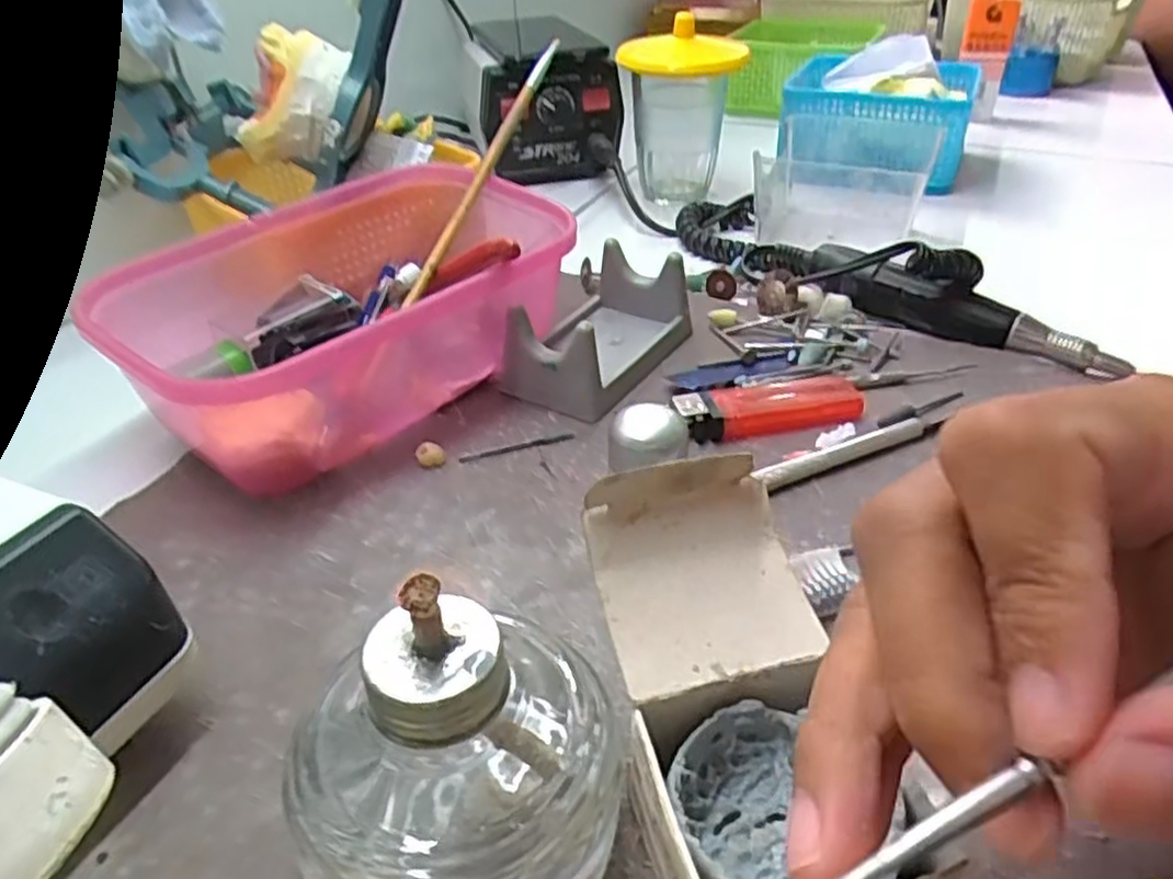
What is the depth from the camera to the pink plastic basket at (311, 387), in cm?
35.6
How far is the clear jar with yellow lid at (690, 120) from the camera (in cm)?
55.3
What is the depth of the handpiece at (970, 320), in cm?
39.2
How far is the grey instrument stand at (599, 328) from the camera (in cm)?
37.1
